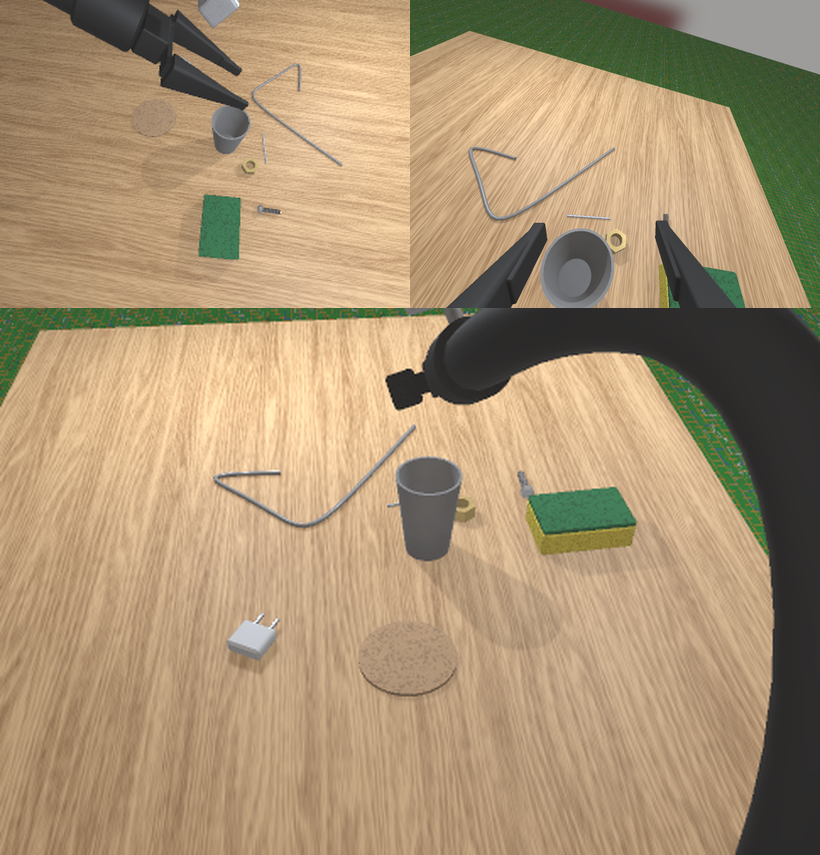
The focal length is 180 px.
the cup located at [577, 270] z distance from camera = 0.274 meters
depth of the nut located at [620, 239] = 0.310 meters
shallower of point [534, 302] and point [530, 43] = point [534, 302]
